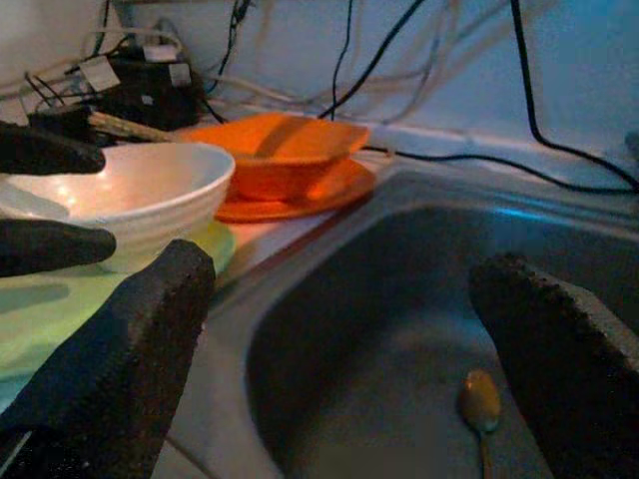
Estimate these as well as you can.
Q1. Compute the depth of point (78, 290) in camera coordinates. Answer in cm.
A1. Looks like 28.0 cm.

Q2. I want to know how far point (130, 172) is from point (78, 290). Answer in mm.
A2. Straight line: 113 mm.

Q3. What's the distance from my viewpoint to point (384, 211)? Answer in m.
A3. 0.412 m or so.

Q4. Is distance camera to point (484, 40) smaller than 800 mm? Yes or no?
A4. yes

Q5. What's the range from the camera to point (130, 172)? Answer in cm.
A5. The depth is 34.3 cm.

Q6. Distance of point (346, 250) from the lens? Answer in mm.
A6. The camera is 364 mm from point (346, 250).

